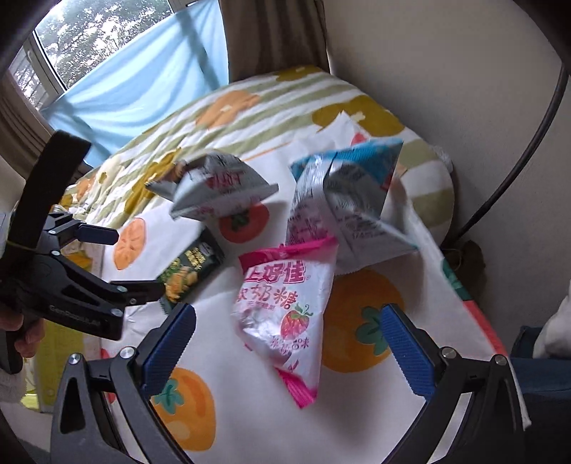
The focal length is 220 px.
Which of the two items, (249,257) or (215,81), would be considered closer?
(249,257)

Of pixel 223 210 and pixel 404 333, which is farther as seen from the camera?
pixel 223 210

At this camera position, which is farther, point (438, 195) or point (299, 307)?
point (438, 195)

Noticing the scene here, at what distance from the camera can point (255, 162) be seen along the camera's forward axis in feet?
0.87

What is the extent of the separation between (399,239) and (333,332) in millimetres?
85

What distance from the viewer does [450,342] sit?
10.4 centimetres

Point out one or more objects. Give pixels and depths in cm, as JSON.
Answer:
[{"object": "pink bag", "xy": [282, 311], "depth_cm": 12.4}, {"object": "blue bag", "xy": [350, 200], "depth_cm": 13.7}]

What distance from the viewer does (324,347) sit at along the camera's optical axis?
154mm

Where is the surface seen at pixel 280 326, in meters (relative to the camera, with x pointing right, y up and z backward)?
(-0.003, -0.047, -0.118)

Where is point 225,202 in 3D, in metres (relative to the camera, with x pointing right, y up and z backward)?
(-0.052, 0.036, -0.185)

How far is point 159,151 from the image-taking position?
69.3 cm

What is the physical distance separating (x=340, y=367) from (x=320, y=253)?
8.9 centimetres

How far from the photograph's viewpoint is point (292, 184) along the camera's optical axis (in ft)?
0.76

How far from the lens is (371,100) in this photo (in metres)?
0.53

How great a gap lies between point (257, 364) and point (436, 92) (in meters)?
0.74

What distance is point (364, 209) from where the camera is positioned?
14.1cm

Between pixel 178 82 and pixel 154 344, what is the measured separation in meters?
1.35

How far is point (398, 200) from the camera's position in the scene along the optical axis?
151 millimetres
